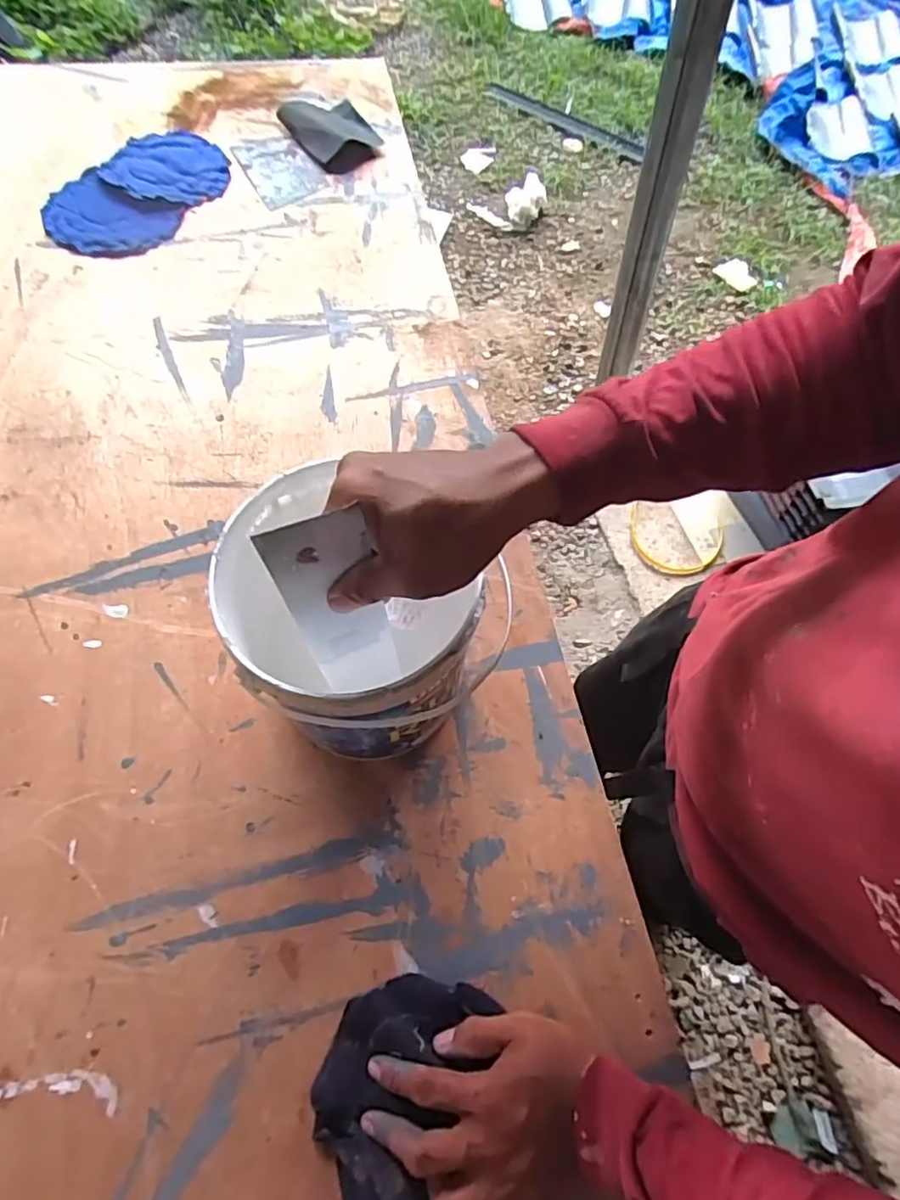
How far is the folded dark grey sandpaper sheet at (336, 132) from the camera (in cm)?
90.0
